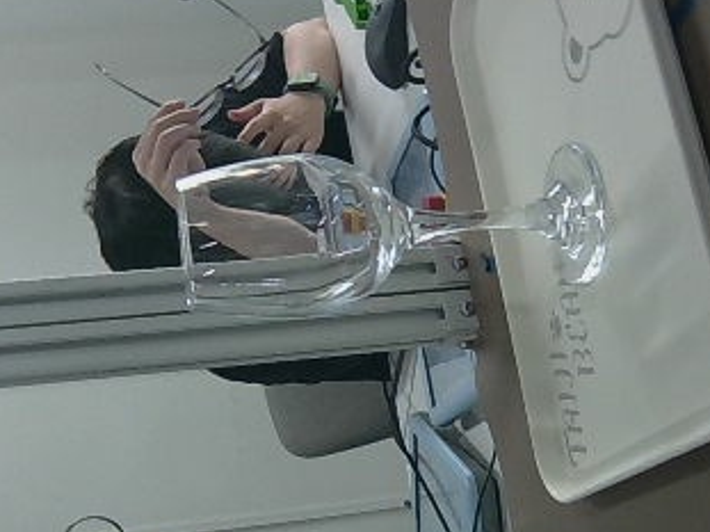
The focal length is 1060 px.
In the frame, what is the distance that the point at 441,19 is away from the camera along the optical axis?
730 millimetres

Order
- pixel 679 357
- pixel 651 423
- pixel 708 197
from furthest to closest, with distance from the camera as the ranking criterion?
pixel 651 423
pixel 679 357
pixel 708 197

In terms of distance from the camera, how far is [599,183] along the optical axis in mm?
508

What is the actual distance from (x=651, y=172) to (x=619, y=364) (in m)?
0.10

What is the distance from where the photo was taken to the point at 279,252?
48.3 cm

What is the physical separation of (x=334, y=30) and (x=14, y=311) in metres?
1.00

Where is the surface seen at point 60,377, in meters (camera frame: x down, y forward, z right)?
(0.068, 0.648, -0.179)

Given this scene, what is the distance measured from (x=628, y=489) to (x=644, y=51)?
204mm

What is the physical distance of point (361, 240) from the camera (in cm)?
49.3

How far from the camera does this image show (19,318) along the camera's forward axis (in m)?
0.64

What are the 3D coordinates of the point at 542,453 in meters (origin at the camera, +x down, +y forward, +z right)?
(0.103, 0.578, 0.103)

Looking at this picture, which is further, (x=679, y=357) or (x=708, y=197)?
(x=679, y=357)

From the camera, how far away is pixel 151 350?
0.66 meters

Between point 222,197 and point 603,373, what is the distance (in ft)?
0.67

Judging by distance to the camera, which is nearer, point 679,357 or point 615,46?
point 679,357

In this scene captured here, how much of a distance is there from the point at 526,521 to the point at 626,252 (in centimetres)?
23.0

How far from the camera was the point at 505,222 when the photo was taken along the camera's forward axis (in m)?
0.52

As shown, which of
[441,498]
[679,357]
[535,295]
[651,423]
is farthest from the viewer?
[441,498]

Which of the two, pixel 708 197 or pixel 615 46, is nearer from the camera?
pixel 708 197

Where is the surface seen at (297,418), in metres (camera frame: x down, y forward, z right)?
(0.241, 1.661, -0.090)

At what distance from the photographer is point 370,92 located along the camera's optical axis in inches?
54.20

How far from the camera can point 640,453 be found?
0.47 meters

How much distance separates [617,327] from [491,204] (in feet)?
0.49
